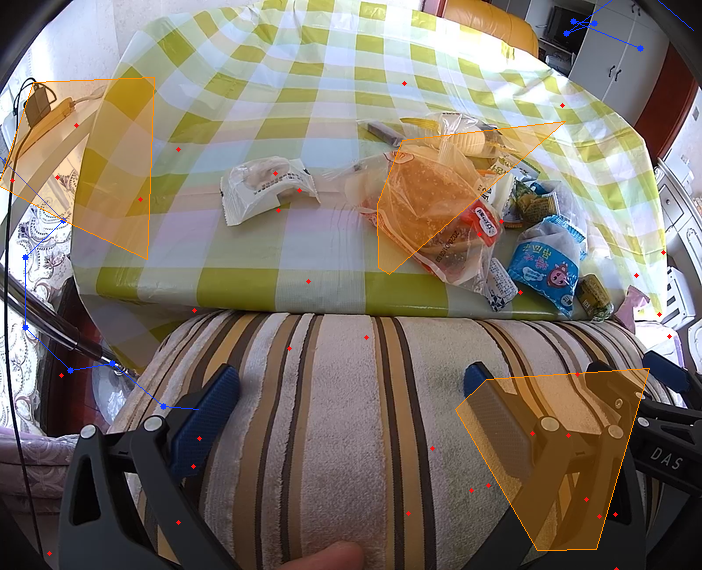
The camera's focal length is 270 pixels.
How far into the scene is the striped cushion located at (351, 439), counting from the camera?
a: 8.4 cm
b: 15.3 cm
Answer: a: 8.4 cm
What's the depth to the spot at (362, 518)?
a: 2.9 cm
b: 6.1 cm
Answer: b: 6.1 cm
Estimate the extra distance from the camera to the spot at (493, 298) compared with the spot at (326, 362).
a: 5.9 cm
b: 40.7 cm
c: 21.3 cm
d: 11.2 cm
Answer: a: 5.9 cm
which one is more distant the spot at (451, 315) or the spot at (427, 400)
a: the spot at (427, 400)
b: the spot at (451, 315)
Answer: b: the spot at (451, 315)
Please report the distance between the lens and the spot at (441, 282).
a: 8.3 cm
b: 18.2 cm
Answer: b: 18.2 cm
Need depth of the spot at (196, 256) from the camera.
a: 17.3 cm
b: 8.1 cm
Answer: a: 17.3 cm
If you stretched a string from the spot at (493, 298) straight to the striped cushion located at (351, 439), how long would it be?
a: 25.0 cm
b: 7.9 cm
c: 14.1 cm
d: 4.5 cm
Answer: c: 14.1 cm
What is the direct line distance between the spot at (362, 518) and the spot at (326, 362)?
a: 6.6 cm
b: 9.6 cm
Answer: a: 6.6 cm
